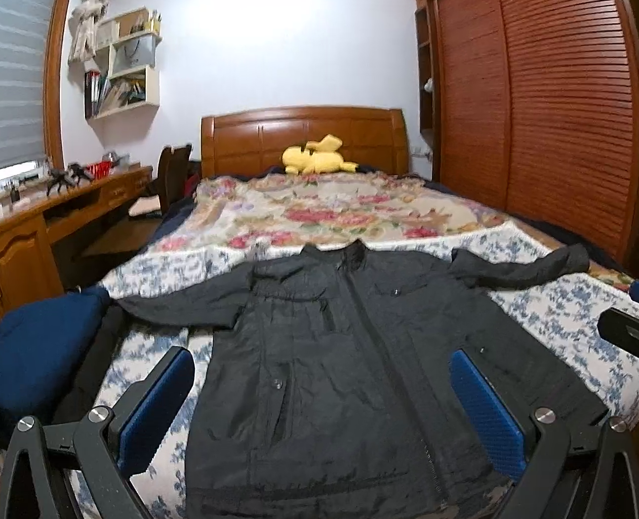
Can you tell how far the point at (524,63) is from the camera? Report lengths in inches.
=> 32.6
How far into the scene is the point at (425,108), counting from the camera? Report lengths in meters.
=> 1.904
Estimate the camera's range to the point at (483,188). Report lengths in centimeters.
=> 132.2
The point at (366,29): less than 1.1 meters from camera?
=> No
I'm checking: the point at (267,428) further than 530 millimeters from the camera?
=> No
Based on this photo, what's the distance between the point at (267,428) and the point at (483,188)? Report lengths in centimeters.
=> 144.6
